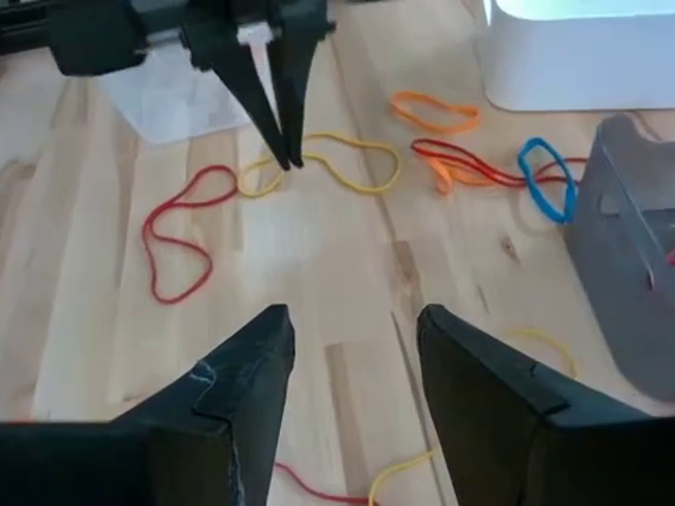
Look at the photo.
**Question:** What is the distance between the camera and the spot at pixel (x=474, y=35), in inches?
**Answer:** 17.1 inches.

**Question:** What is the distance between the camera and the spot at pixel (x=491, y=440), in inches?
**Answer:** 2.9 inches.

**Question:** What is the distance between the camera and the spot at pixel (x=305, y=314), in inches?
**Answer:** 11.2 inches.

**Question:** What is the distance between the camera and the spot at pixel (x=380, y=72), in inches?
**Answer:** 16.4 inches.

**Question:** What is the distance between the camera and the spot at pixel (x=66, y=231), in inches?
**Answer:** 13.3 inches.

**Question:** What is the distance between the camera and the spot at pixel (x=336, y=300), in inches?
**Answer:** 11.3 inches.

